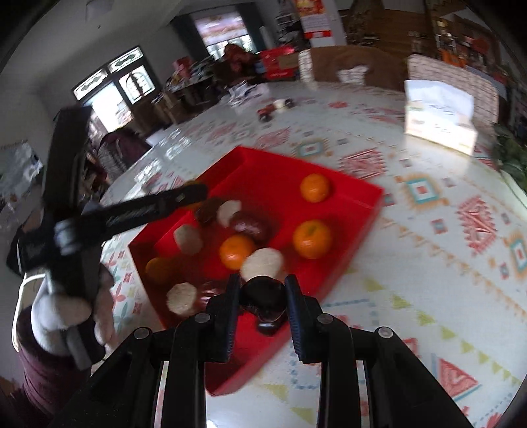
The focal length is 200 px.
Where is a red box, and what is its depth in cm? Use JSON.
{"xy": [264, 180], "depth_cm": 27.9}
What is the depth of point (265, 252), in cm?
16.9
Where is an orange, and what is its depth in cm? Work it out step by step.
Location: (312, 236)
Opposite edges: (296, 250), (328, 228)
Apparent size = sqrt((328 - 296)^2 + (250 - 228)^2) = 39 px
Actual size: about 3.4 cm
Distance from the camera = focal length * actual size / apparent size = 200 * 3.4 / 39 = 17.4 cm
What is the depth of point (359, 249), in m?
0.177
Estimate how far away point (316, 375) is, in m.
0.123
